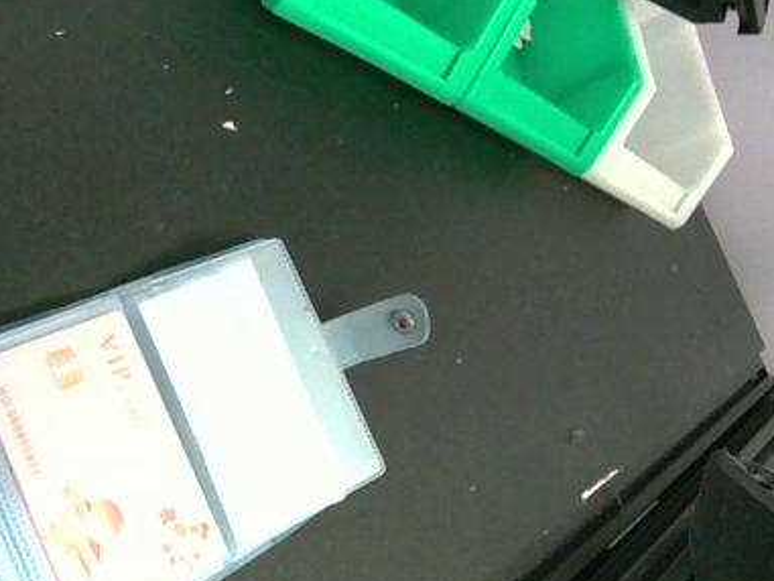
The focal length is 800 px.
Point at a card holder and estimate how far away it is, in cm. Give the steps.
Position in the image: (256, 427)
Endpoints: (121, 288), (232, 570)
Span in pixels = √((232 − 121)² + (570 − 288)²) = 303 px
Real span ≈ 9.9 cm
Distance from the camera = focal length × real span / span in pixels = 800 × 9.9 / 303 = 26.1 cm
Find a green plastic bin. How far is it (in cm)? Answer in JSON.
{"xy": [447, 31], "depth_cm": 42.7}
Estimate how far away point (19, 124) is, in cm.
27.7
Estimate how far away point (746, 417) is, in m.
0.606
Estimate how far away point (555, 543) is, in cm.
39.2
